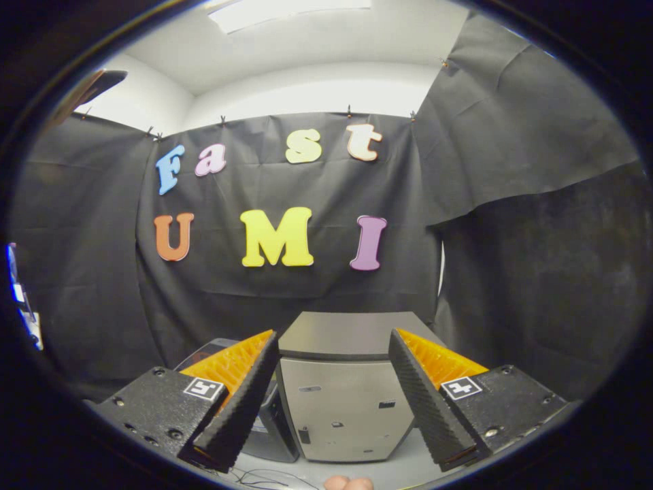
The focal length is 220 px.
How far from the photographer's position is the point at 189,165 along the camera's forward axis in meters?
1.096

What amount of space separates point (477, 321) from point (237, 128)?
1.665 metres

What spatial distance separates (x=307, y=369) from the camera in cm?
31.3

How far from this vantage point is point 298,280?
1047 millimetres

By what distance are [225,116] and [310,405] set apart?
66.87 inches

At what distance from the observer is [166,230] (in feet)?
3.567

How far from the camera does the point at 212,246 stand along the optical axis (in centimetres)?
107.3

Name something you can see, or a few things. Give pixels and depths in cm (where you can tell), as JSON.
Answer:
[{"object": "bright ceiling light", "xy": [282, 11]}, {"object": "white wall", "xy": [317, 92], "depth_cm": 106.0}, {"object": "black cloth wall", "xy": [276, 285], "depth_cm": 105.2}, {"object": "pale counter", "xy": [413, 466]}]

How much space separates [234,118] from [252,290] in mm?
1229

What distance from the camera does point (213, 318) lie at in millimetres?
1061

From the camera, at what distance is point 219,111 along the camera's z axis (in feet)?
3.654

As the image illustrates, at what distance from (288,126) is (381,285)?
44.23 inches

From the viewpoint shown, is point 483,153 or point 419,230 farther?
point 419,230

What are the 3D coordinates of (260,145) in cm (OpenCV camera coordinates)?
(-37.5, -63.7, 107.5)

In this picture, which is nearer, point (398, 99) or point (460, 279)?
point (460, 279)

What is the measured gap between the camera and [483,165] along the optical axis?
44.1cm

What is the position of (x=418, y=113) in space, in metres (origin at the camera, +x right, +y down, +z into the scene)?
(0.441, -0.748, 0.814)

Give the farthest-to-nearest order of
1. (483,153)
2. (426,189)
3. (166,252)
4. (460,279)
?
(166,252) → (426,189) → (460,279) → (483,153)
